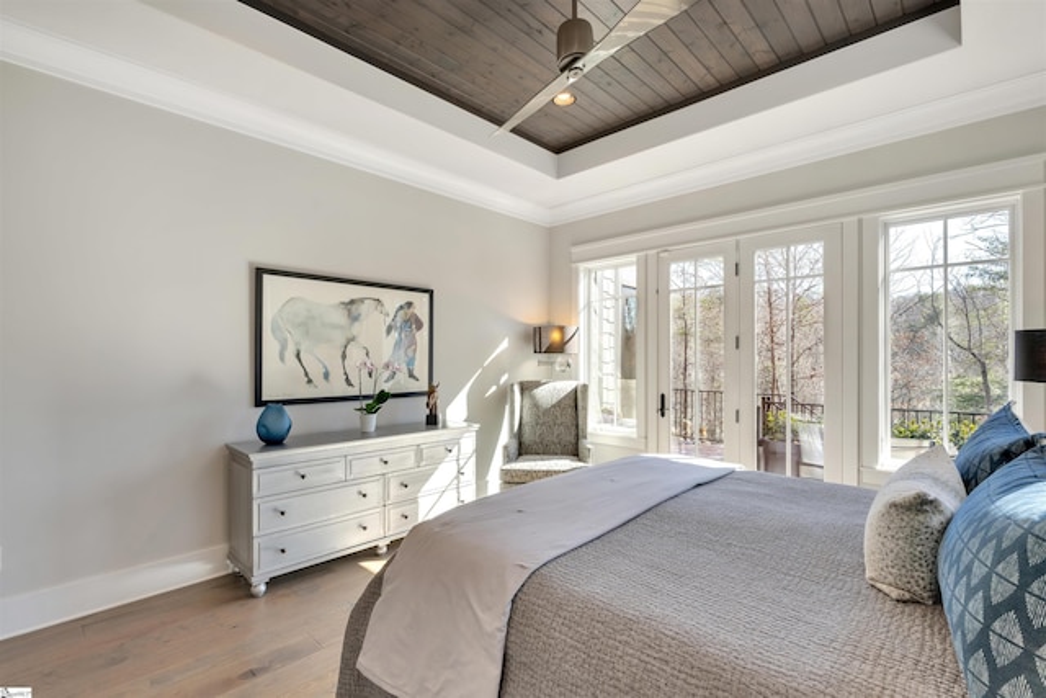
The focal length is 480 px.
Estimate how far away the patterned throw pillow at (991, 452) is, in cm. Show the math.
Opposite edges: (964, 487), (1037, 436)
True span ≈ 27.3 cm
Span in pixels = √((1037 - 964)² + (487 - 436)²) = 89 px
Depth = focal length × true span / span in pixels = 480 × 27.3 / 89 = 147.2 cm
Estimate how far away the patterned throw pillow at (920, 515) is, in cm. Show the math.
Opposite edges: (934, 446), (893, 600)
True span ≈ 36.5 cm
Span in pixels = √((934 - 893)² + (600 - 446)²) = 159 px
Depth = focal length × true span / span in pixels = 480 × 36.5 / 159 = 110.2 cm
